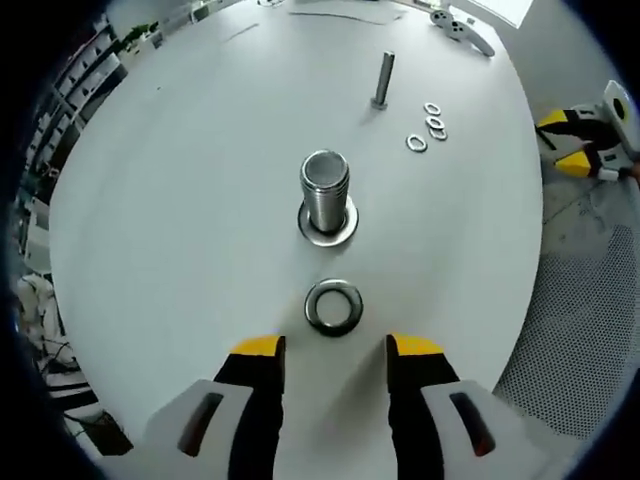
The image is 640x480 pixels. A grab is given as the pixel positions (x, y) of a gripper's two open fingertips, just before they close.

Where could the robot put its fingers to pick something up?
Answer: [[286, 210], [368, 201]]

